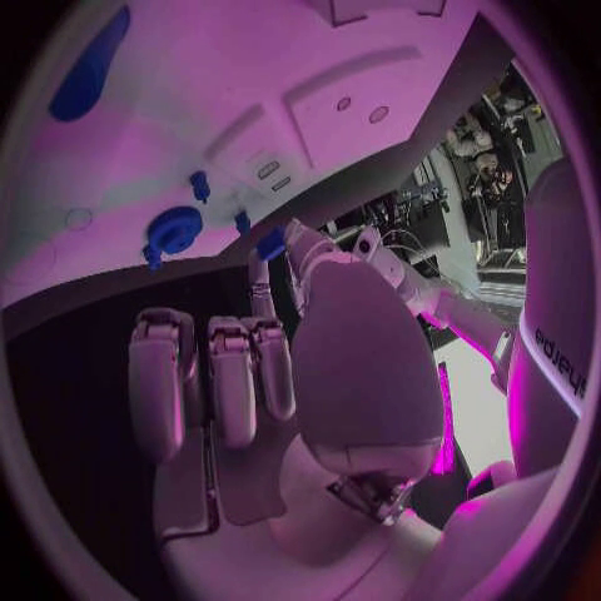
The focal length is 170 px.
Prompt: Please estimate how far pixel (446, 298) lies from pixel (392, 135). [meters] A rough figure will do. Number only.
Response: 0.42

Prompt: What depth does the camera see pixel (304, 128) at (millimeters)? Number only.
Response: 110

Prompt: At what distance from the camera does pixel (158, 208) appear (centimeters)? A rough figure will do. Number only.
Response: 11

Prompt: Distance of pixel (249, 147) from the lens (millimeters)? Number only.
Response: 108

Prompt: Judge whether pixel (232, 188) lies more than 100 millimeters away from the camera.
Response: yes

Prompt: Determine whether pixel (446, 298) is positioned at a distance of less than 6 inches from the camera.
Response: no

